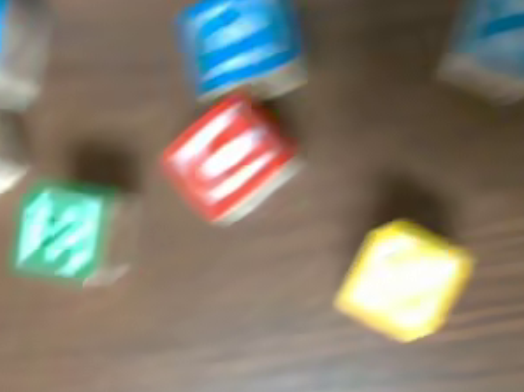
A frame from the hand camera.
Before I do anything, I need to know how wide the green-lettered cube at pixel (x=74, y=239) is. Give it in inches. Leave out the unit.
1.5
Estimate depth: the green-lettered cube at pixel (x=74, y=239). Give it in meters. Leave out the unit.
0.197
